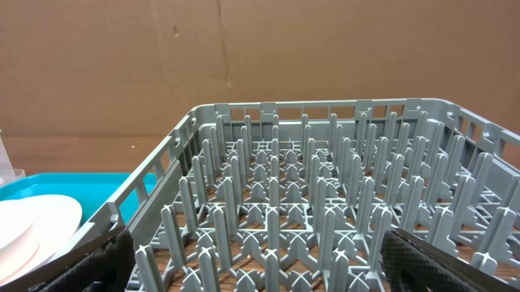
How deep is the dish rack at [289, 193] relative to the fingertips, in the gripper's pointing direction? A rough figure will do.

10 inches

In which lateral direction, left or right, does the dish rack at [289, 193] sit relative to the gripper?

Right

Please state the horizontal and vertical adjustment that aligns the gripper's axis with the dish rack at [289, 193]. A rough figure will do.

Right: 2 inches and down: 6 inches

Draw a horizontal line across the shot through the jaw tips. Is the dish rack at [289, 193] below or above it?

Above

